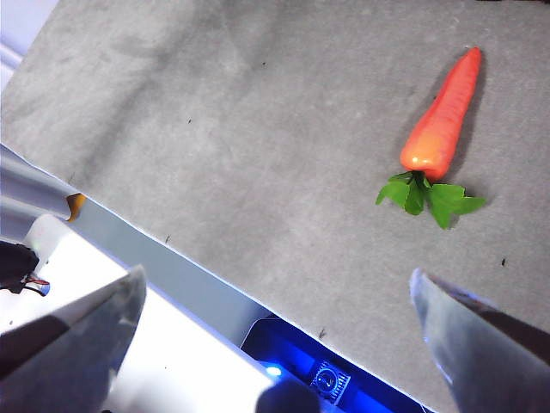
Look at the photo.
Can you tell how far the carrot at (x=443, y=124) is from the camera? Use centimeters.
Close to 34 centimeters.
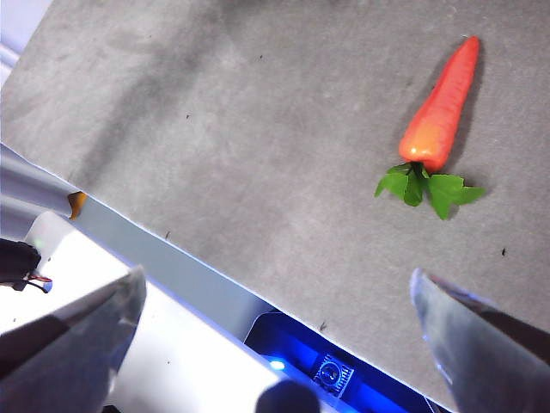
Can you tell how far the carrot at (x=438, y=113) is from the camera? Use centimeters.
Close to 34 centimeters.
